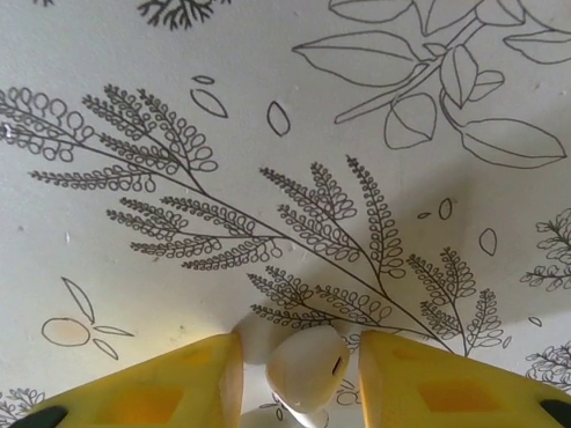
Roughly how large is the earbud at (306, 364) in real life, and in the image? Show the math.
Physical size ≈ 1.9 cm
Edge pixels: (290, 412), (320, 326)
Size in pixels = sqrt((320 - 290)^2 + (412 - 326)^2) = 91 px
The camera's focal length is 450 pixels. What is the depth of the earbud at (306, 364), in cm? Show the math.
Depth = focal length * physical size / size in pixels = 450 * 1.9 / 91 = 9.4 cm
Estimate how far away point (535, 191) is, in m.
0.080
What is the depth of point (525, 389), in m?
0.065
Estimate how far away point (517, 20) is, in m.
0.064
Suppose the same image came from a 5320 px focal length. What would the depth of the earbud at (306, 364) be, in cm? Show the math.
Depth = focal length * physical size / size in pixels = 5320 * 1.9 / 91 = 111.1 cm
